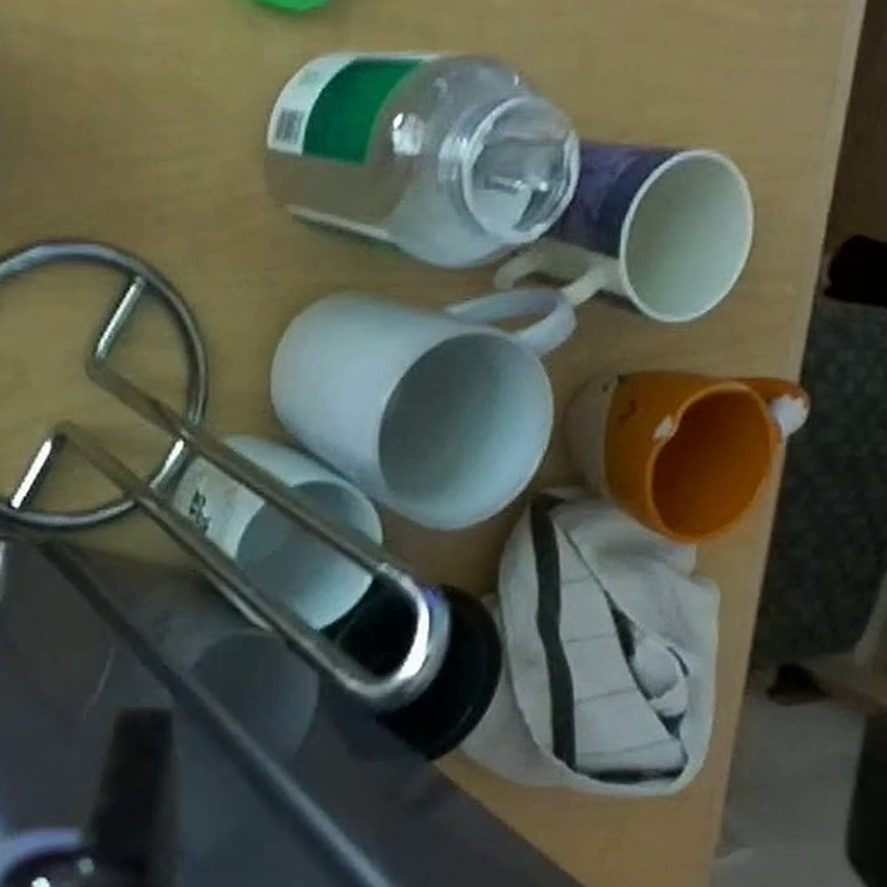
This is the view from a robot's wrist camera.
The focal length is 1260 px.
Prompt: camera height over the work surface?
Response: About 562 millimetres

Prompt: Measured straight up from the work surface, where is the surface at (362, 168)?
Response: About 100 millimetres

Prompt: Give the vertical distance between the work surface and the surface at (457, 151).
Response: About 147 millimetres

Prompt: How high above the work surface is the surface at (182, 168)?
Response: About 0 millimetres

